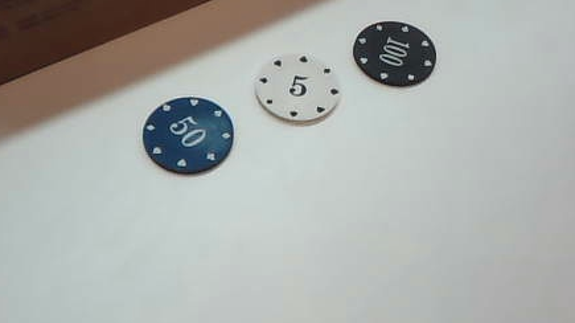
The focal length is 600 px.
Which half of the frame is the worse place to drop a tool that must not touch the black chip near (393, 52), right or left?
right
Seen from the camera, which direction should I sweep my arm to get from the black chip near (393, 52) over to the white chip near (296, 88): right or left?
left
